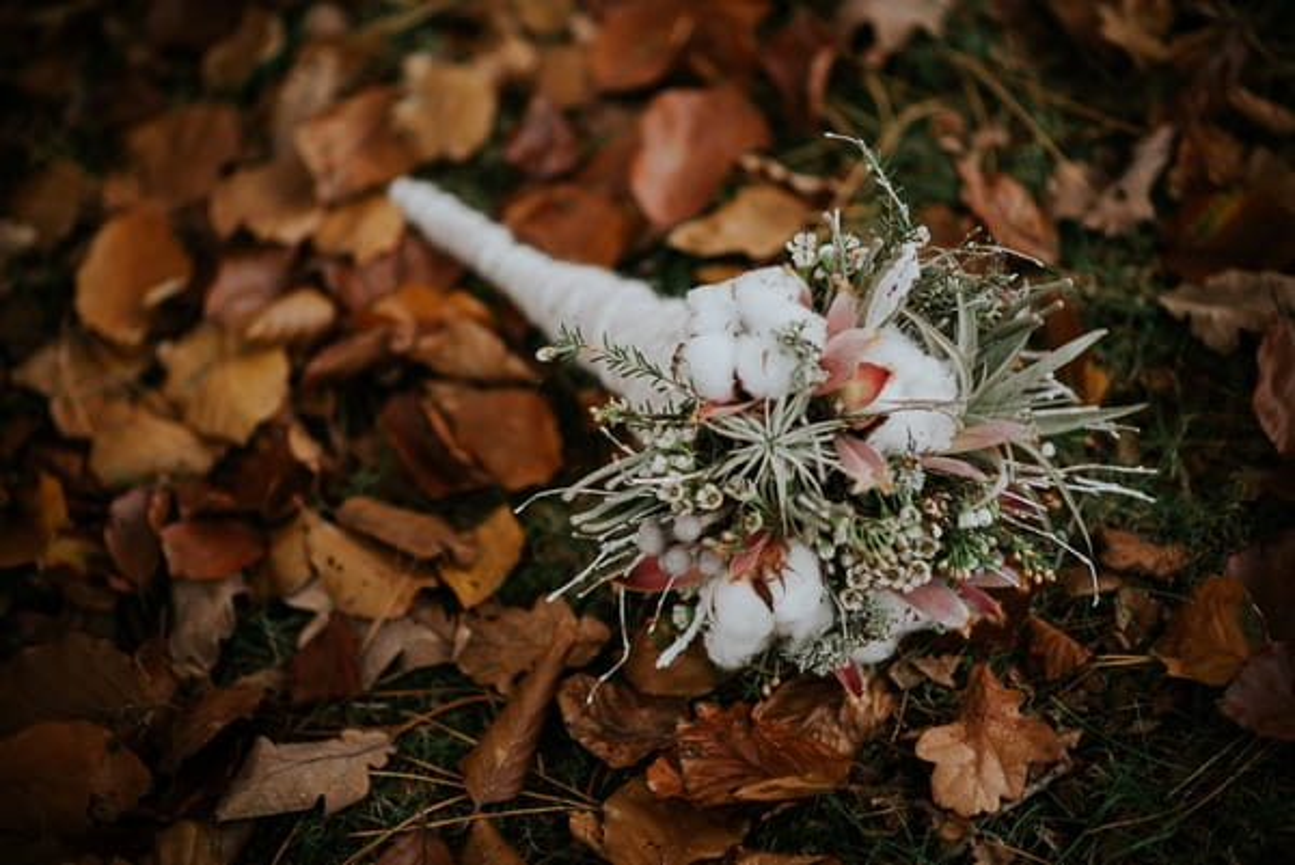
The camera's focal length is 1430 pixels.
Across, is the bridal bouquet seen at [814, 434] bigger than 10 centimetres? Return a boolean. True
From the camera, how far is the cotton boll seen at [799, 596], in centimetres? About 57.2 centimetres
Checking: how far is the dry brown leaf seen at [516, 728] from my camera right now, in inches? About 26.0 inches
